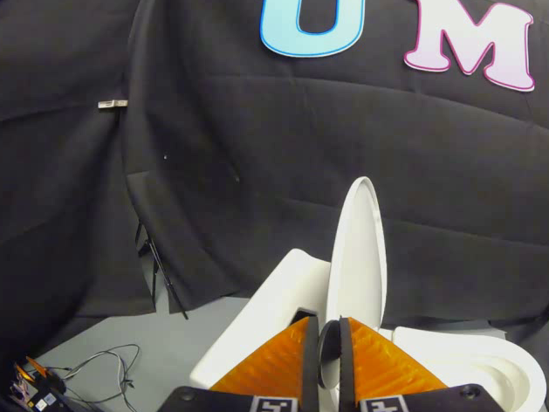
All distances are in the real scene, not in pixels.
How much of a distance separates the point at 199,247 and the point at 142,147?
0.541 m

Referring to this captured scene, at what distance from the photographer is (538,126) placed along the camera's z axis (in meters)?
0.486

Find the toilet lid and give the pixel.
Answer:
(359, 250)

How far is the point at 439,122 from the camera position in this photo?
2.065 feet

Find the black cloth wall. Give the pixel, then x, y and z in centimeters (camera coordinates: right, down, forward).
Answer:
[306, 146], at (9.2, -20.4, 81.7)

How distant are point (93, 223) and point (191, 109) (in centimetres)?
68.9

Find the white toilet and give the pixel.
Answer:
[490,373]

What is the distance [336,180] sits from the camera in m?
0.833

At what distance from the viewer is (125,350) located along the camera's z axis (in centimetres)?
115.2

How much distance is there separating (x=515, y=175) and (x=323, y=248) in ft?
2.296

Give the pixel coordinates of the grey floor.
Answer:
(167, 355)

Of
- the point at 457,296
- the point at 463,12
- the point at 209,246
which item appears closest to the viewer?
the point at 463,12

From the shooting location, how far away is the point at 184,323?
4.494 ft

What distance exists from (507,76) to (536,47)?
0.170 metres

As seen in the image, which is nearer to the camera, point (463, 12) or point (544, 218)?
point (463, 12)

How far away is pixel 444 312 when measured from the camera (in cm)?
90.8

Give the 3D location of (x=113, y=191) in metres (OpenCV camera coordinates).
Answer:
(-0.687, -0.064, 1.041)

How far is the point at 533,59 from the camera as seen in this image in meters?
0.401

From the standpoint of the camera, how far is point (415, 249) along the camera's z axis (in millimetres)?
830

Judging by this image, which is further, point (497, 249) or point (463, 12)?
point (497, 249)

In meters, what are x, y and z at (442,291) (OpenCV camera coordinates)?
(0.609, 0.378, 0.864)
